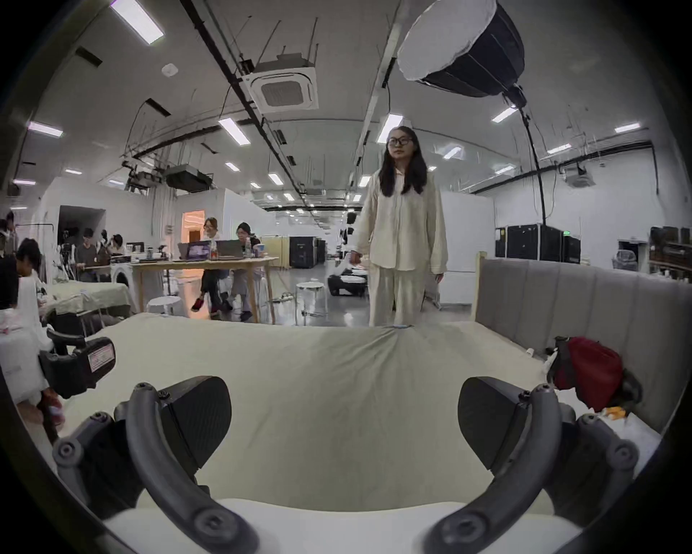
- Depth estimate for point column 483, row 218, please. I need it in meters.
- 2.603 m.
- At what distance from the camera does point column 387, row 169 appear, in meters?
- 1.072 m.
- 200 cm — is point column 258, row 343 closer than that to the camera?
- Yes.
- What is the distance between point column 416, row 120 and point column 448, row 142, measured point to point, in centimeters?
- 165.0 cm.
